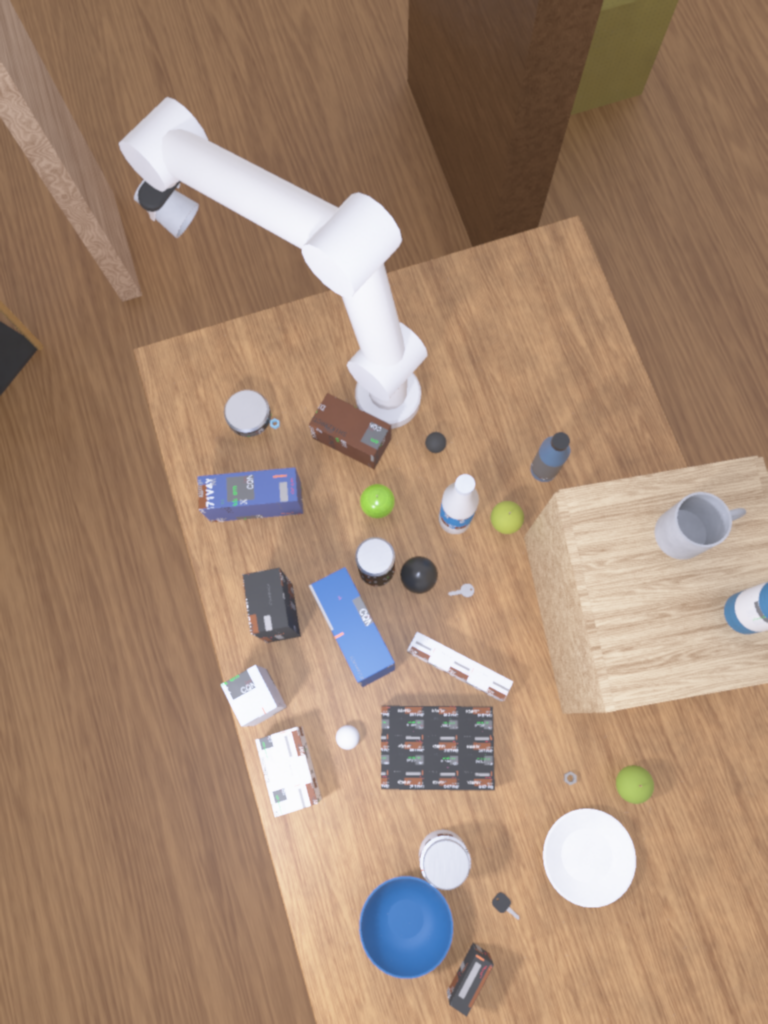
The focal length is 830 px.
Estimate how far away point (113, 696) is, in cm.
227.1
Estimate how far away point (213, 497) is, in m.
1.434
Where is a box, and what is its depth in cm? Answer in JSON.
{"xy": [288, 771], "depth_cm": 134.4}
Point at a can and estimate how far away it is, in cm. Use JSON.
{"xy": [247, 413], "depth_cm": 153.6}
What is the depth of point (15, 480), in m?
2.424
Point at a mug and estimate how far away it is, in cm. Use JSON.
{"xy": [696, 524], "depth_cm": 119.3}
